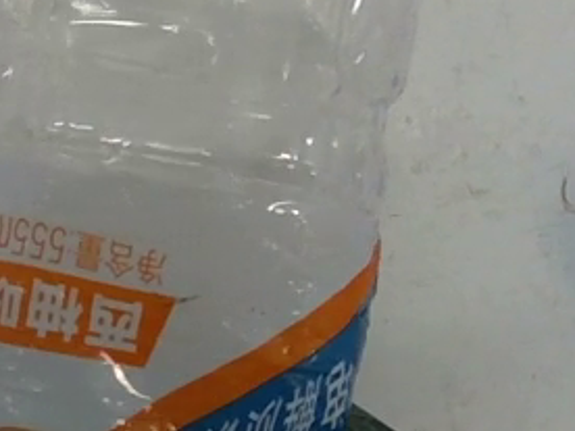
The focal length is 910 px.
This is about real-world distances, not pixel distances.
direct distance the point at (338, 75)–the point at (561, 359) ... 7.4 centimetres
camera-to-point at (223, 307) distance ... 10.6 centimetres
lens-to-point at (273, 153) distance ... 16.5 centimetres
